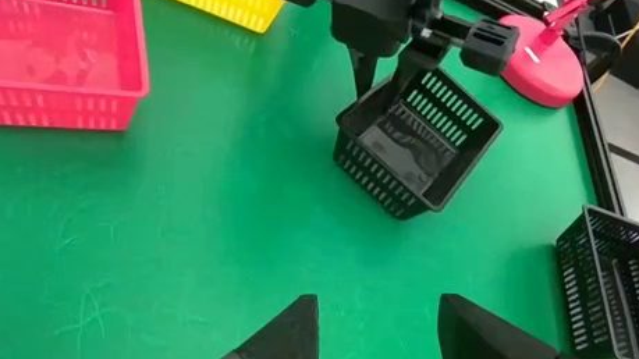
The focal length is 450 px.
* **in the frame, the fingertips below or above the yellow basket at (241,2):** below
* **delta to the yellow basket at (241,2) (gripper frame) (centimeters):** left by 9.6, up by 10.9 and forward by 35.7
